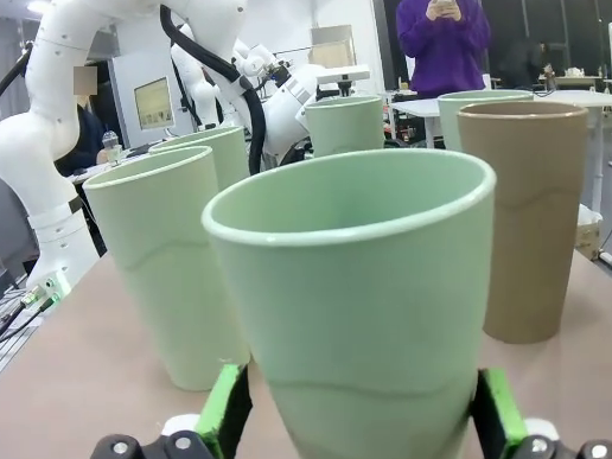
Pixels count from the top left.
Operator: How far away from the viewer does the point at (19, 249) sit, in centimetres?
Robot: 407.0
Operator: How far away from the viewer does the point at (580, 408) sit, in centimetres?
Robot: 19.8
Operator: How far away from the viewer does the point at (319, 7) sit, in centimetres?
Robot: 545.1
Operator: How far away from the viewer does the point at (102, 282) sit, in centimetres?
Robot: 52.6
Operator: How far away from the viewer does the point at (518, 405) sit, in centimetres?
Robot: 21.7
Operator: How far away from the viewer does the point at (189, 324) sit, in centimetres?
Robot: 26.8
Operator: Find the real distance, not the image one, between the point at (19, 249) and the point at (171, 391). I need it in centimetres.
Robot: 492.5
